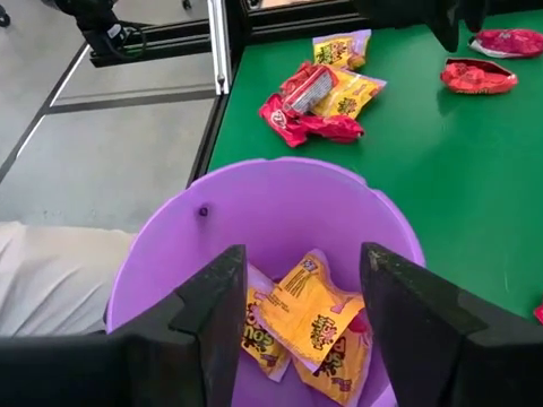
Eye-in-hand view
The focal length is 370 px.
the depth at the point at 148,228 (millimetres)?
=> Roughly 232mm.
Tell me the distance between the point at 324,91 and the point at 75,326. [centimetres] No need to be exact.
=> Roughly 49cm.
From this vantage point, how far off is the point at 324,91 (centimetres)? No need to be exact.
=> Roughly 43cm.
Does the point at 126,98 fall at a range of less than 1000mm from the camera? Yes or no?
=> No.
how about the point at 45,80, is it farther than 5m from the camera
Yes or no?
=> No.
